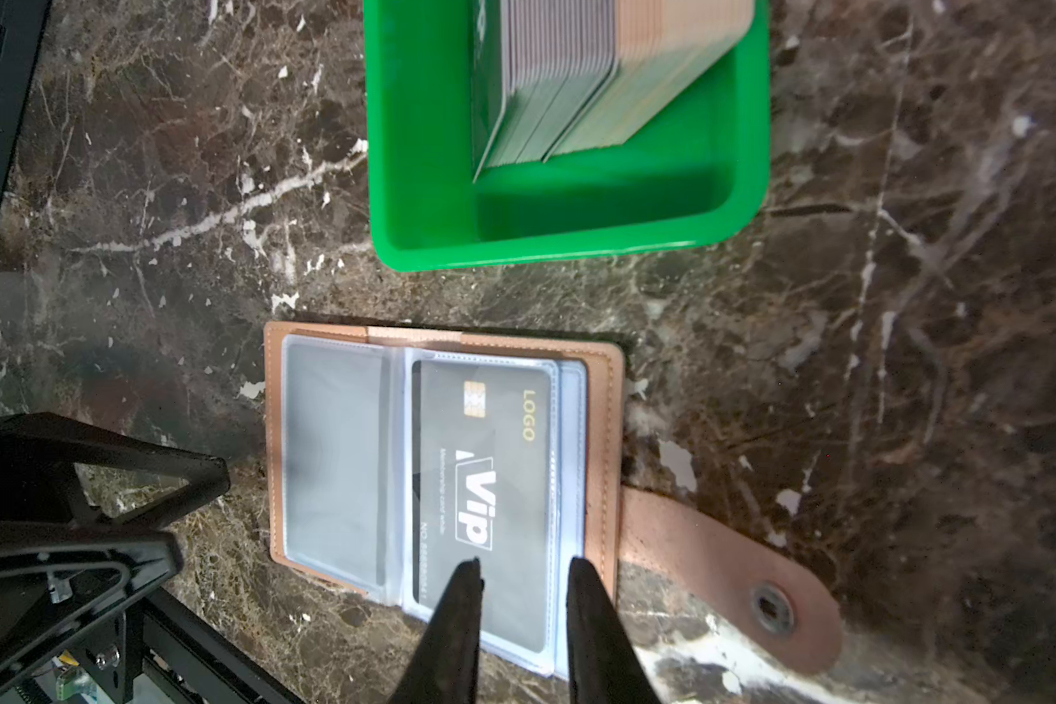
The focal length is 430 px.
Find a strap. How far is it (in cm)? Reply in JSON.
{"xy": [761, 590], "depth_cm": 11.5}
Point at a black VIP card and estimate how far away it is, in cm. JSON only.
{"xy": [480, 405], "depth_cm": 14.3}
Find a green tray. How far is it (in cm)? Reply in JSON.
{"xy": [671, 189], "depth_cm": 12.2}
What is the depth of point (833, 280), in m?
0.107
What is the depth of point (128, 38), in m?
0.246
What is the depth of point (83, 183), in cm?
28.0
